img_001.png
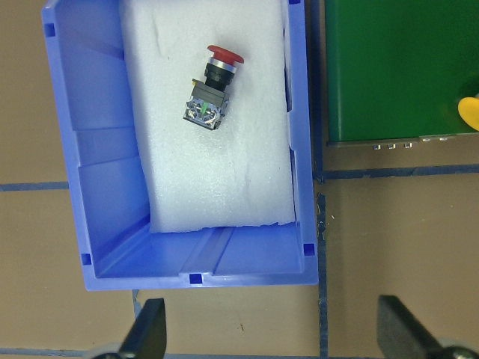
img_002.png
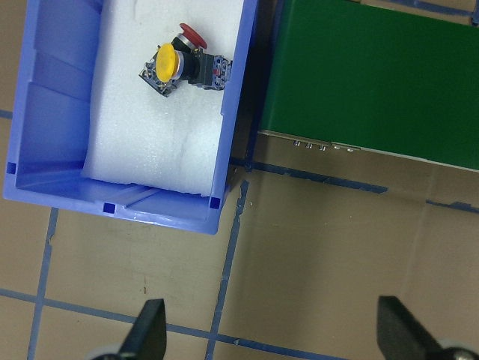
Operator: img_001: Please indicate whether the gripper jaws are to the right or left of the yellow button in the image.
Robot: left
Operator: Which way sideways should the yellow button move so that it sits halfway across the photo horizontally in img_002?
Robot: right
